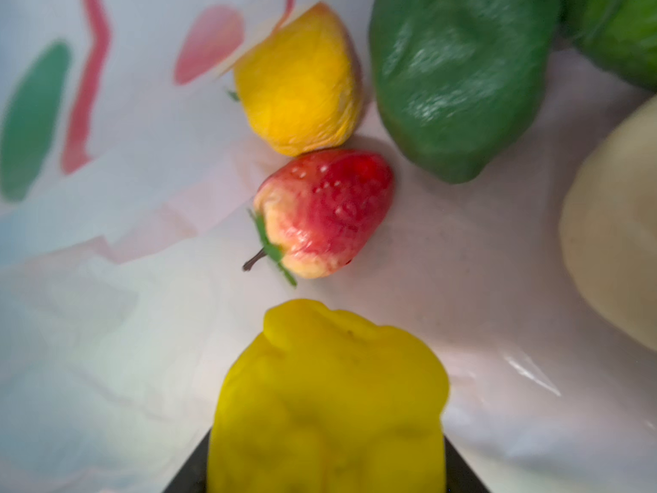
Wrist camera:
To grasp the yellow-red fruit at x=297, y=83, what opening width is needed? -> 55 mm
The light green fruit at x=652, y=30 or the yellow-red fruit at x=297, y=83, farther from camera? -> the yellow-red fruit
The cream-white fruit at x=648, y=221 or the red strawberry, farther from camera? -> the red strawberry
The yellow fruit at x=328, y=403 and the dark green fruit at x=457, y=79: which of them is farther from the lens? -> the dark green fruit
